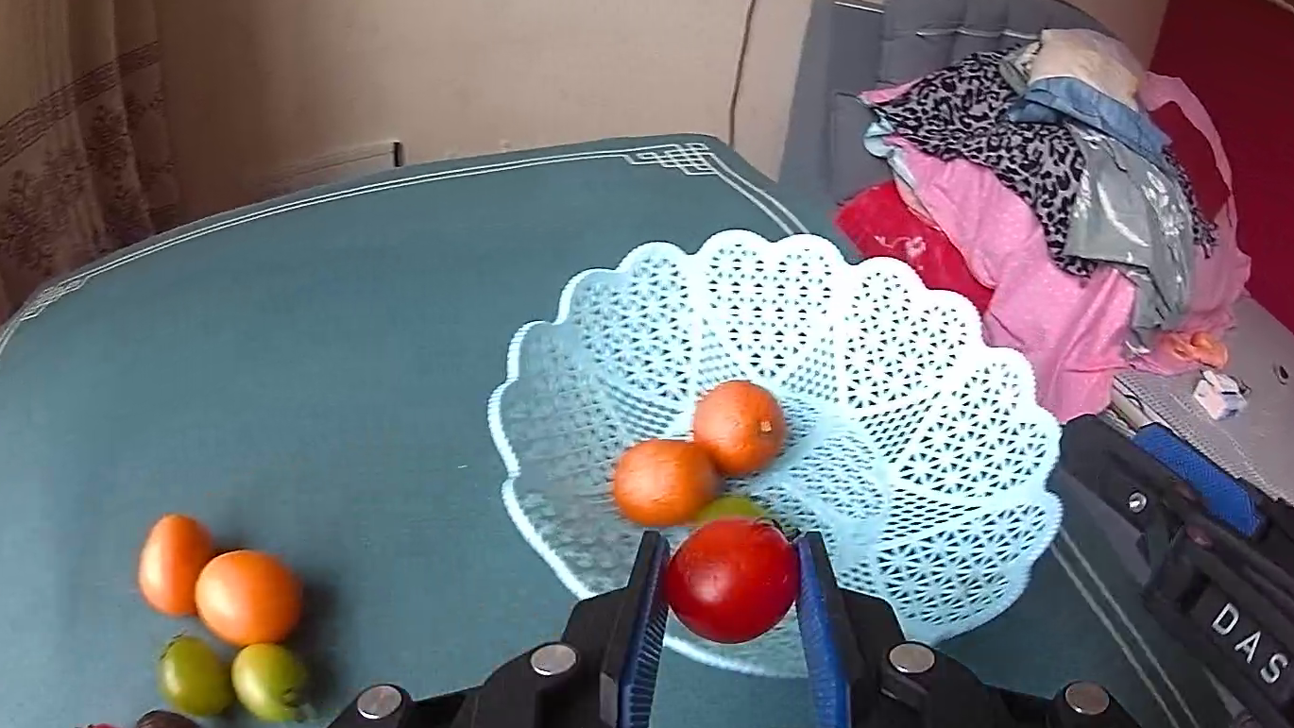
the small red tomato seen at (731, 581) camera range: 11 centimetres
the small red tomato seen at (731, 581) real width: 3 centimetres
